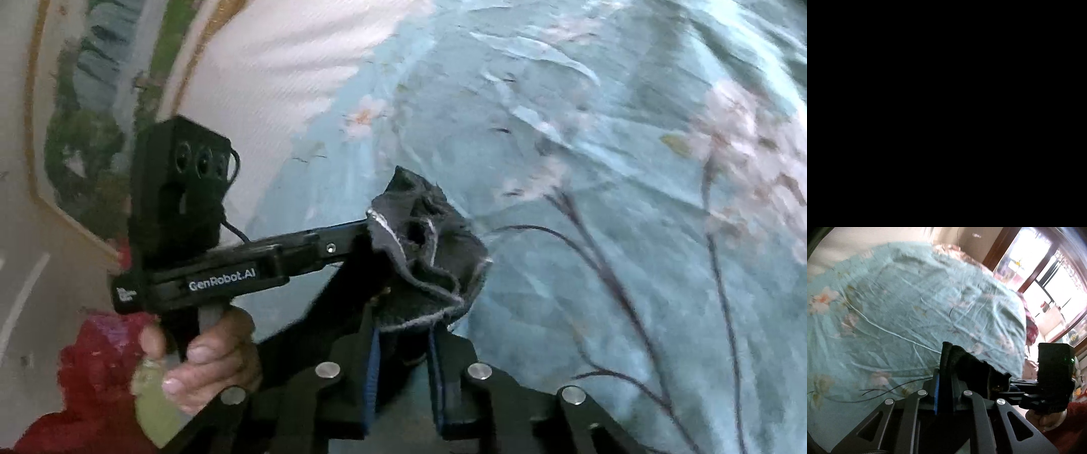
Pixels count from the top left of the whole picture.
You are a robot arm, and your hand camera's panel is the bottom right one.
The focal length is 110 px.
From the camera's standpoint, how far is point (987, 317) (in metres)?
0.263

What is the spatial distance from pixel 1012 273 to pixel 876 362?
2.667m

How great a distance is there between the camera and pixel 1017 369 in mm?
220

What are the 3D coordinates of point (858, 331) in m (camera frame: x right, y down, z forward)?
(-0.168, -0.024, 0.158)

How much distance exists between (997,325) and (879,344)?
0.275 metres

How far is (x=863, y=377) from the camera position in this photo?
13.0cm

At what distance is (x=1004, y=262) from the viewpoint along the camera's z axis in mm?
1518

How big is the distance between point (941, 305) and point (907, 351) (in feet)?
0.440

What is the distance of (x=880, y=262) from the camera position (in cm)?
26.4

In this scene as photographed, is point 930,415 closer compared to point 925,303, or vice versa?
point 930,415

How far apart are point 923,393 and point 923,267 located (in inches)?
15.32

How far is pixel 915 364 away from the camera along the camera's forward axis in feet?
0.543

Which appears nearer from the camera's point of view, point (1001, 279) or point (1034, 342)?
point (1034, 342)

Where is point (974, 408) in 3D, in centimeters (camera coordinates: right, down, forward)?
(2.0, 4.2, 6.1)

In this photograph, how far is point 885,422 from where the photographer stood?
0.146 ft

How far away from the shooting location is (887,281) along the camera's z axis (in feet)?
0.766

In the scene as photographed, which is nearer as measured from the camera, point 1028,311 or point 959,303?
point 959,303
